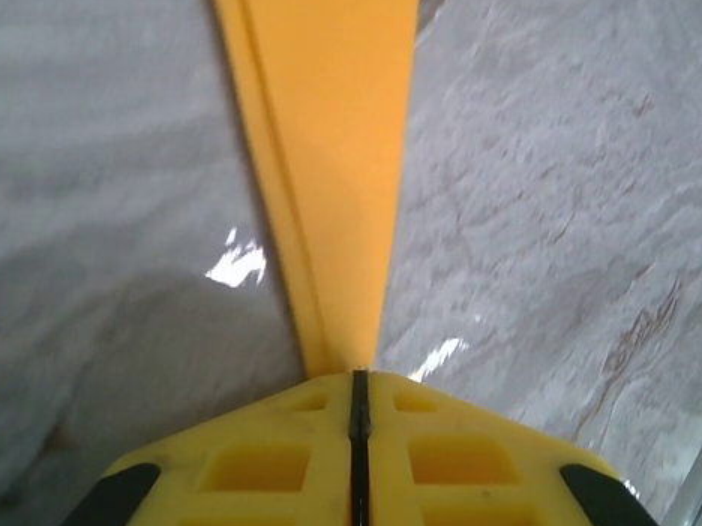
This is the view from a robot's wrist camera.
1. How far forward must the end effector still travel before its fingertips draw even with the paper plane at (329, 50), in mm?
15 mm
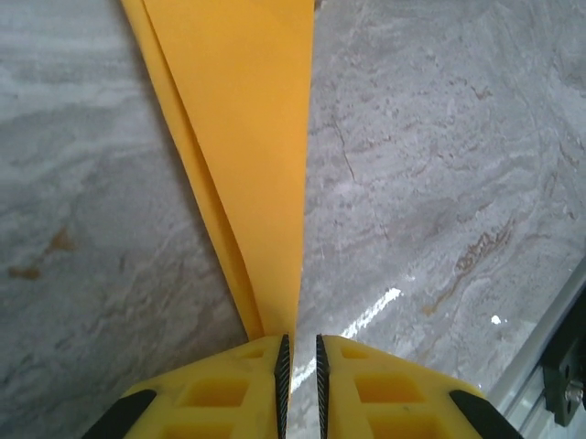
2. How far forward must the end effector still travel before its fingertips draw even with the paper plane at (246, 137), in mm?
7 mm
